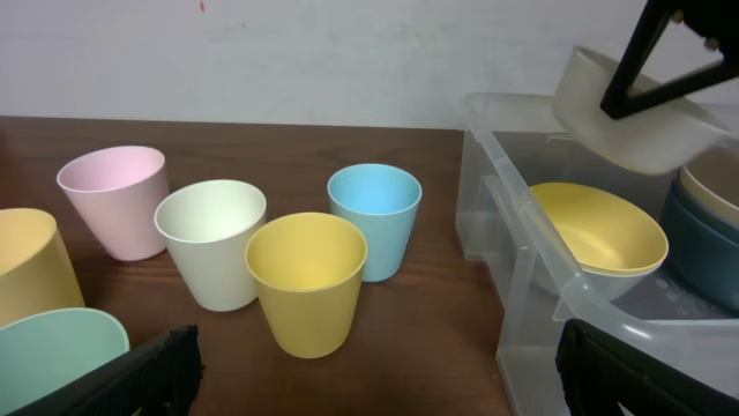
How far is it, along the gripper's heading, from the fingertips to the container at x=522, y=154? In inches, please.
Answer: 11.2 inches
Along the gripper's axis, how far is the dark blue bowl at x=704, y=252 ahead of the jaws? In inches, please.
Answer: 7.3 inches
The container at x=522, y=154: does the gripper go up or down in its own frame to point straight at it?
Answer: Down
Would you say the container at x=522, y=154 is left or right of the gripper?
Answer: Right
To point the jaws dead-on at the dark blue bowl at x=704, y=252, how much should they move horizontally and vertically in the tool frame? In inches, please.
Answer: Right: 10.7 inches; down: 3.6 inches
